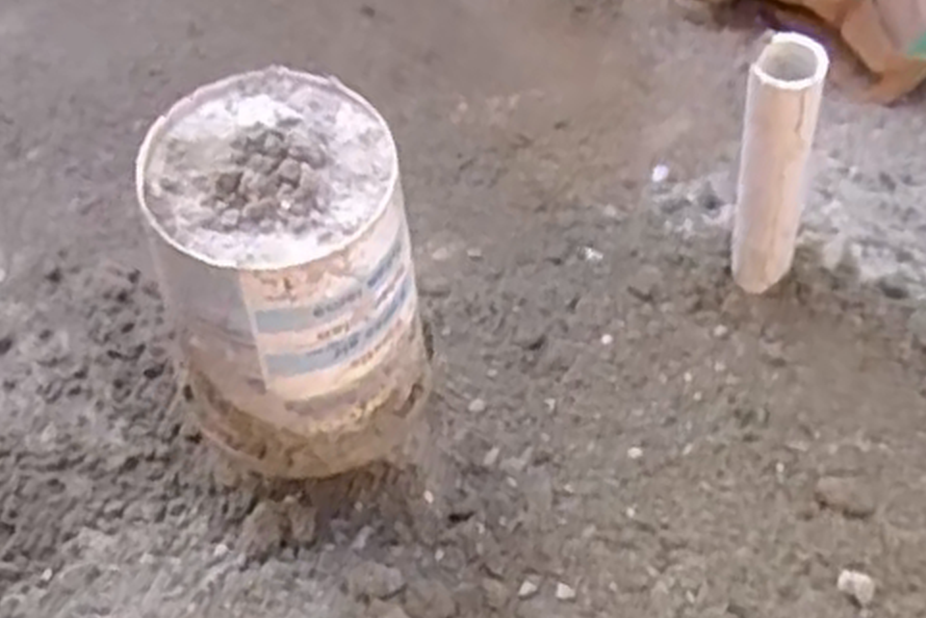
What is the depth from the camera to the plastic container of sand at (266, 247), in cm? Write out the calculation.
Edge pixels: (242, 73), (340, 473)
Physical size across the view ≈ 17.6 cm
Size in the image = √((340 - 242)² + (473 - 73)²) = 412 px
Focal length ≈ 1080 px
Depth = focal length · physical size / size in the image = 1080 · 17.6 / 412 = 46.1 cm
